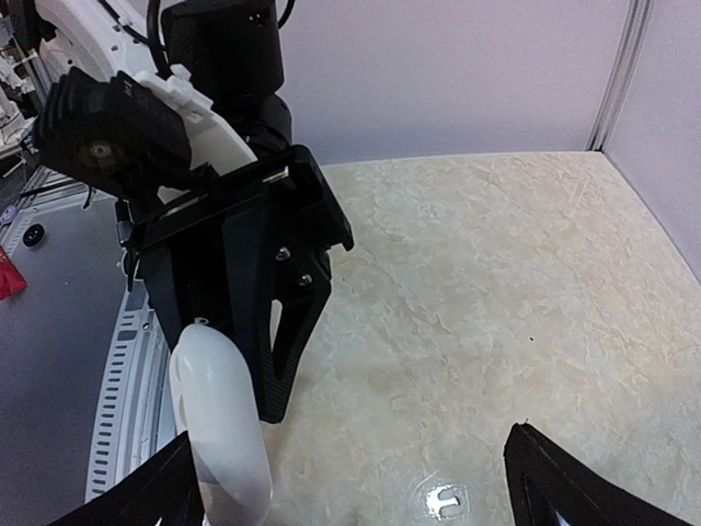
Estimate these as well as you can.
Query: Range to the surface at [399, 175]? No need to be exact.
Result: 22 inches.
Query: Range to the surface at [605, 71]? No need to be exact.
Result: 21 inches.
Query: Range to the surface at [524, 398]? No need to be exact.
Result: 13 inches.
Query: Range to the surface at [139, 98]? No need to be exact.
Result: 4 inches.
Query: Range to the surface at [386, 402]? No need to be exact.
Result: 14 inches.
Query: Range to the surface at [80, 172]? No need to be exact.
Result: 4 inches.
